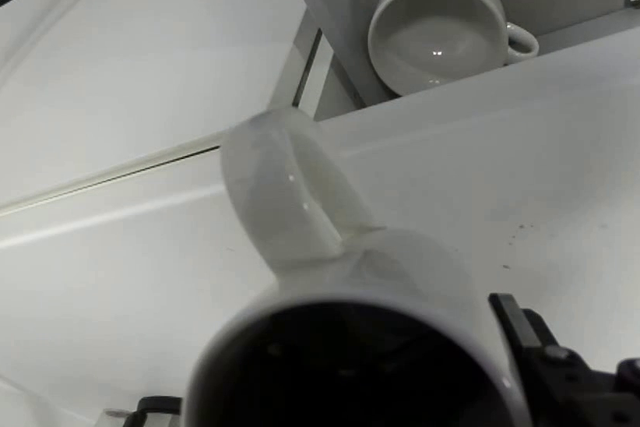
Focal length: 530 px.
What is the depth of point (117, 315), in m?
0.48
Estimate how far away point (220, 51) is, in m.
0.44
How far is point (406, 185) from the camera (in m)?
0.28
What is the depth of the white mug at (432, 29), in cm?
36.1
